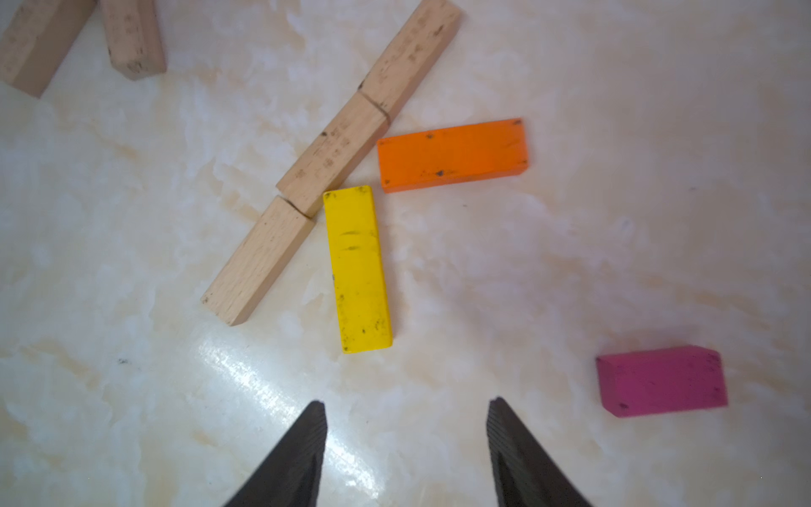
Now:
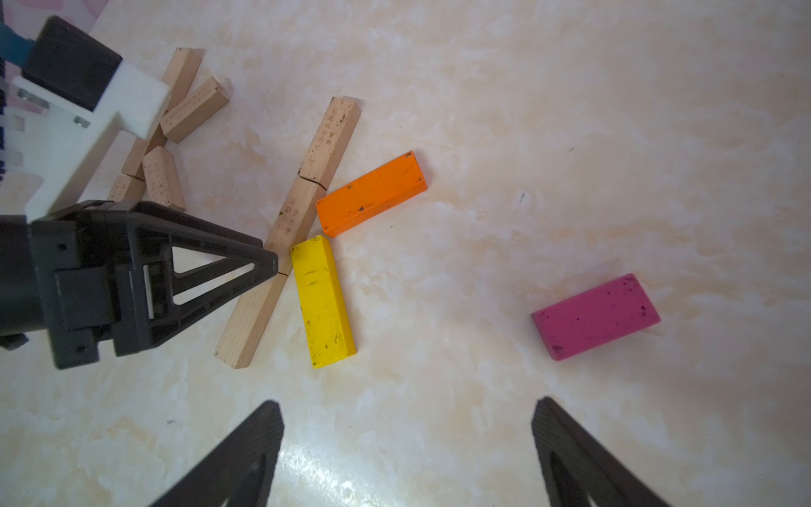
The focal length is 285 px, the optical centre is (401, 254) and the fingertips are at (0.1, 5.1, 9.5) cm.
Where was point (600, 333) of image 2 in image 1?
[667, 401]
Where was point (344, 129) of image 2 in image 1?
[436, 47]
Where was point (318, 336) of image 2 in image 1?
[353, 316]
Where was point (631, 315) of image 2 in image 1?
[703, 394]
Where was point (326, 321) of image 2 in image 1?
[366, 300]
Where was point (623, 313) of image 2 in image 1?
[696, 390]
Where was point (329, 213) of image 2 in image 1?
[395, 163]
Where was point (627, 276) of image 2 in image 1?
[710, 352]
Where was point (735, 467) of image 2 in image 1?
out of view
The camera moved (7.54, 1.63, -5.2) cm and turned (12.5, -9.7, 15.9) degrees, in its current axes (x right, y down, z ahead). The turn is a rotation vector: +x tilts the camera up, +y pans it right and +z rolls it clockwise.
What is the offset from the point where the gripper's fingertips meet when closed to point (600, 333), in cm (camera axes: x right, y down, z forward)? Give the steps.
Match in image 1: (667, 401)
Lens distortion: small
Corrected for the turn = (667, 401) rotated by (-12.5, 9.7, -15.9) degrees = (883, 415)
Disparity in x = 883 - 600 = 283 px
Pixels from centre = 883 - 401 = 482 px
Depth = (focal length * move right - pixels from centre * move ahead) / disparity = (285 * 7.54 - 482 * (-5.2)) / 283 = (2148.9 - (-2506.4)) / 283 = 4655.3 / 283 = 16.4 cm
Right of the camera ~ 11.4 cm
Down from the camera ~ 4.3 cm
From the fingertips = (right, down, depth) - fingertips = (11.4, 4.3, 16.4) - (0.1, 5.1, 9.5) = (11.3, -0.8, 6.9) cm
Between the fingers? no
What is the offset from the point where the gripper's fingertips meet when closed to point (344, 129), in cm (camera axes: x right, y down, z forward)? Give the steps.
Match in image 1: (436, 47)
Lens distortion: small
Corrected for the turn = (436, 47) rotated by (-12.5, 9.7, -15.9) degrees = (434, 119)
Disparity in x = 434 - 344 = 90 px
Pixels from centre = 434 - 401 = 33 px
Depth = (focal length * move right - pixels from centre * move ahead) / disparity = (285 * 7.54 - 33 * (-5.2)) / 90 = (2148.9 - (-171.6)) / 90 = 2320.5 / 90 = 25.8 cm
Right of the camera ~ -5.2 cm
Down from the camera ~ -10.5 cm
From the fingertips = (right, down, depth) - fingertips = (-5.2, -10.5, 25.8) - (0.1, 5.1, 9.5) = (-5.3, -15.6, 16.3) cm
Between the fingers? no
